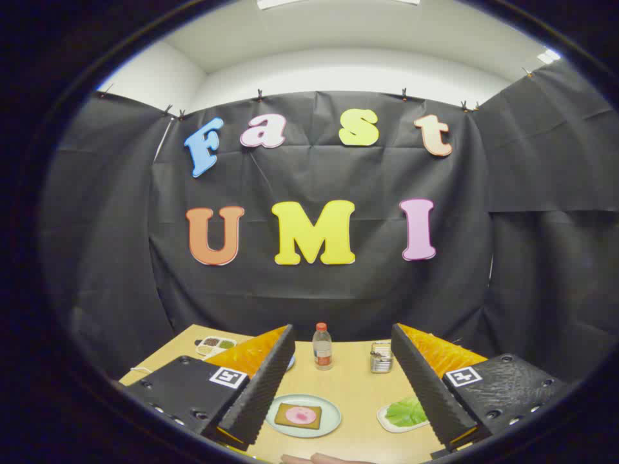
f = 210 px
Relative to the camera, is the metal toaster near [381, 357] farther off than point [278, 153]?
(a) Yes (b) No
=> b
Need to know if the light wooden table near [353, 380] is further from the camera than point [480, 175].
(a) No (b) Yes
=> a
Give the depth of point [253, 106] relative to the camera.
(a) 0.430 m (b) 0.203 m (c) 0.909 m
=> c
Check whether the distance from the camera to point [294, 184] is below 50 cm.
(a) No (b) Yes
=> a
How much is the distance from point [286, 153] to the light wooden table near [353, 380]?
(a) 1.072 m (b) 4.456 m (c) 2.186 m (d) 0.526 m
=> a
